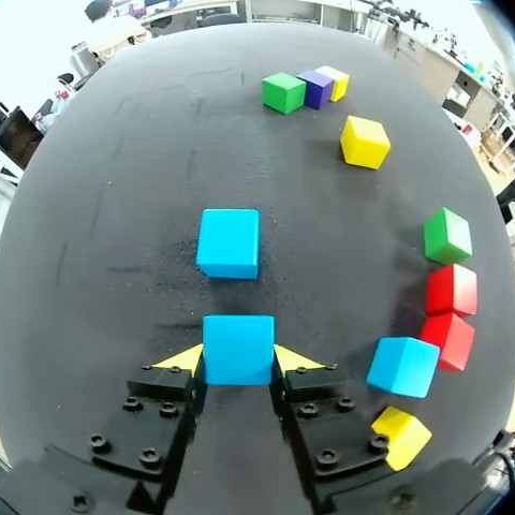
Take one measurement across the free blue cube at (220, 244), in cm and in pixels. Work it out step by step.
Physical span ≈ 3.1 cm
Edges: (197, 244), (259, 244)
Span in the image = 259 − 197 = 62 px
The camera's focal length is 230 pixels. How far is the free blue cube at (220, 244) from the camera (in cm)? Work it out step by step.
Depth = focal length × physical span ÷ span in the image = 230 × 3.1 ÷ 62 = 11.5 cm
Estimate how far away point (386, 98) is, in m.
0.19
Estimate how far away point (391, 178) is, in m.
0.15
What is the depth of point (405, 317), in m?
0.12
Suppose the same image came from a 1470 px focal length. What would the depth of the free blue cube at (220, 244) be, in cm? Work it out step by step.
Depth = focal length × physical span ÷ span in the image = 1470 × 3.1 ÷ 62 = 73.5 cm
